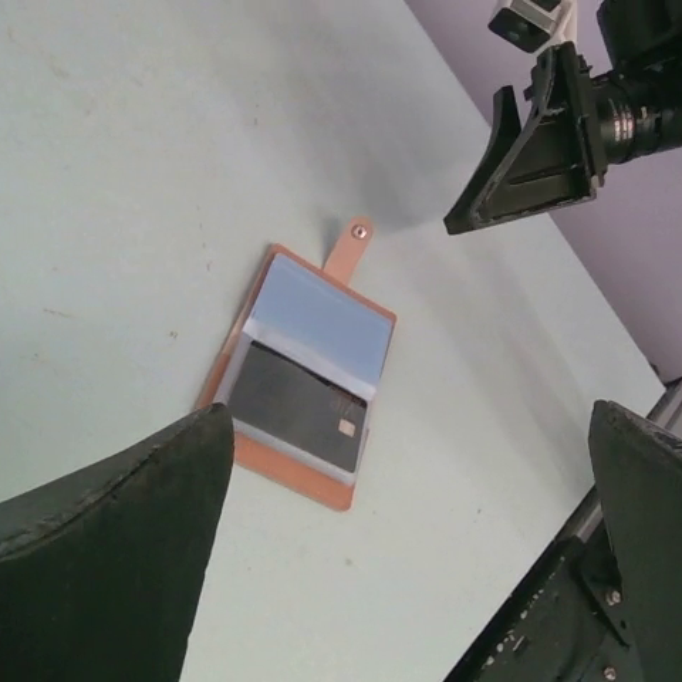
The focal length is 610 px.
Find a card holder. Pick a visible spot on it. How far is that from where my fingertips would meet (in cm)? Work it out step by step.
Where the fingertips would meet: pixel (410, 416), depth: about 14.9 cm
Card holder: pixel (294, 377), depth: about 37.0 cm
Forward = object depth - fingertip depth = 37.0 - 14.9 = 22.1 cm
Right of the fingertips: about -7.2 cm
Down from the fingertips: about 0.3 cm
Total distance = sqrt(forward^2 + right^2 + down^2) = sqrt(22.1^2 + (-7.2)^2 + 0.3^2) = 23.2 cm
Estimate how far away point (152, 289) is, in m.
0.35
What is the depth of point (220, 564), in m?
0.30
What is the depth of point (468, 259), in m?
0.58
